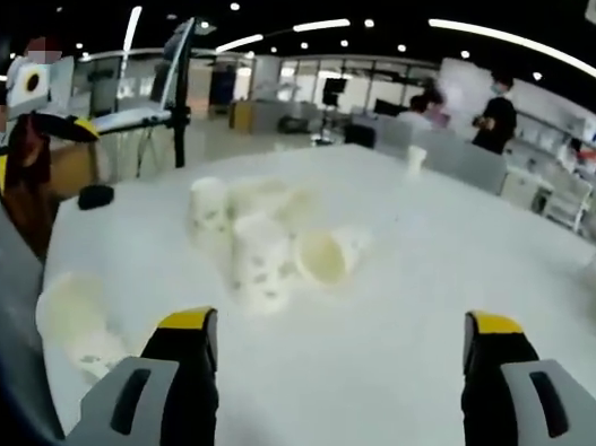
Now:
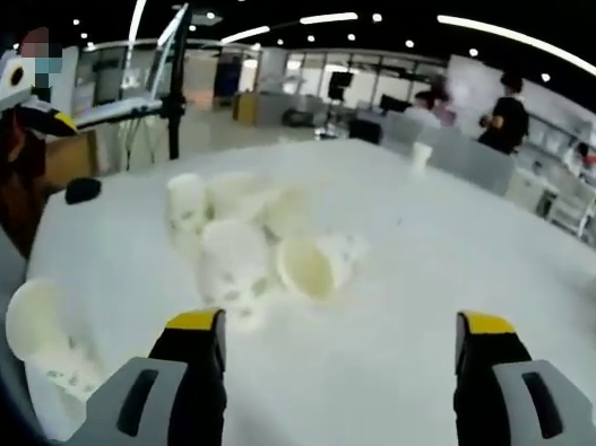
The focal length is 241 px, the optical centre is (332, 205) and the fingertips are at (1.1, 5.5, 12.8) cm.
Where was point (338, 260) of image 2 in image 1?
[349, 250]
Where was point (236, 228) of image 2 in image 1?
[262, 222]
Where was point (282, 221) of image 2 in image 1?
[294, 220]
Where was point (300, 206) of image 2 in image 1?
[309, 206]
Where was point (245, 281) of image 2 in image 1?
[273, 264]
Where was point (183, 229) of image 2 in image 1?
[206, 228]
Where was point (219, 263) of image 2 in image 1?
[251, 251]
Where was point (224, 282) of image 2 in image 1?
[254, 267]
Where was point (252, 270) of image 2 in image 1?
[279, 254]
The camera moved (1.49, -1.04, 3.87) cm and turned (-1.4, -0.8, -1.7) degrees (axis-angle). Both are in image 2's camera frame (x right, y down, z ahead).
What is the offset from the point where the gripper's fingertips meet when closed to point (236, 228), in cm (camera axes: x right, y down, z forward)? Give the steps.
Same point in image 1: (262, 222)
Lens distortion: too large to triangulate
Estimated depth ≈ 18.9 cm
Right of the camera ≈ -8.0 cm
Down from the camera ≈ 1.9 cm
Offset = (right, down, depth) - fingertips = (-8.0, 1.9, 18.9) - (1.1, 5.5, 12.8) = (-9.1, -3.6, 6.1) cm
Between the fingers? no
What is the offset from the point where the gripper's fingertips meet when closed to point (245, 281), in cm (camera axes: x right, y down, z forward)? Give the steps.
Same point in image 1: (273, 264)
Lens distortion: too large to triangulate
Estimated depth ≈ 17.1 cm
Right of the camera ≈ -6.7 cm
Down from the camera ≈ 5.9 cm
Offset = (right, down, depth) - fingertips = (-6.7, 5.9, 17.1) - (1.1, 5.5, 12.8) = (-7.8, 0.4, 4.3) cm
Between the fingers? no
